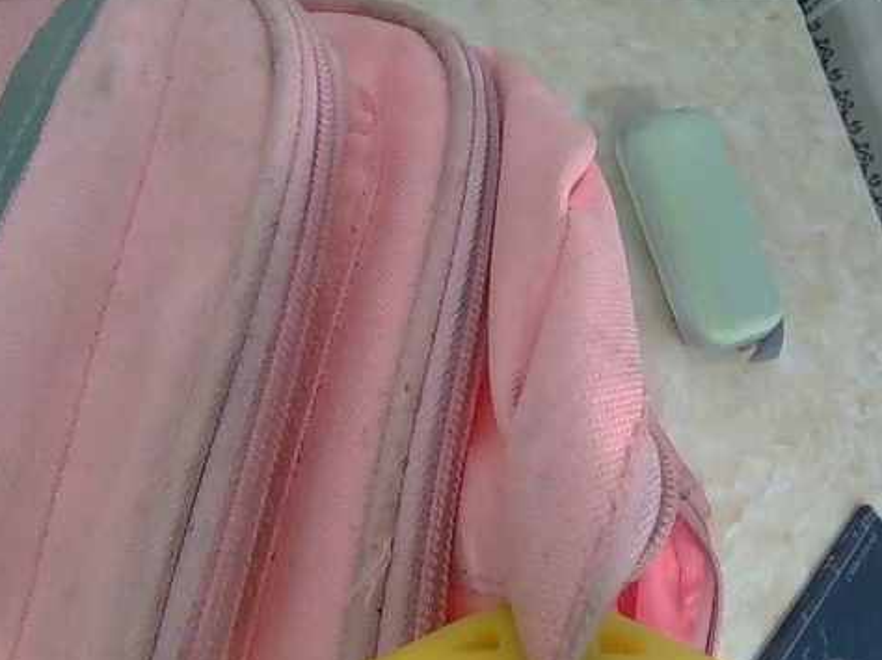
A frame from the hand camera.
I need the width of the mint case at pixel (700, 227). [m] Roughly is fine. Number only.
0.08

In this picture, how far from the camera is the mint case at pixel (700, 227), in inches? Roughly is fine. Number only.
20

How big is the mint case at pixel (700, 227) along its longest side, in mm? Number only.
176

